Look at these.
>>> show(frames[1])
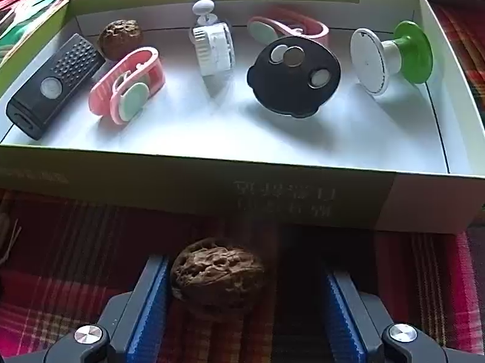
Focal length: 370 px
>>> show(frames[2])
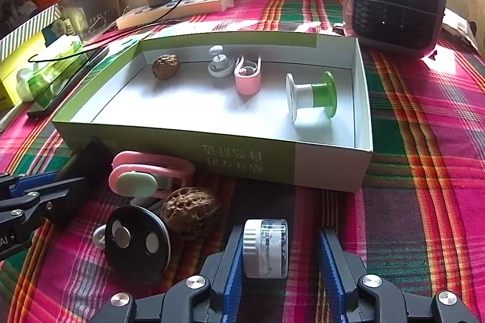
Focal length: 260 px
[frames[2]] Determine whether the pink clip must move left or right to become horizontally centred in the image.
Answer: right
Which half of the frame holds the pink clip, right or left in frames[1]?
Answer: left
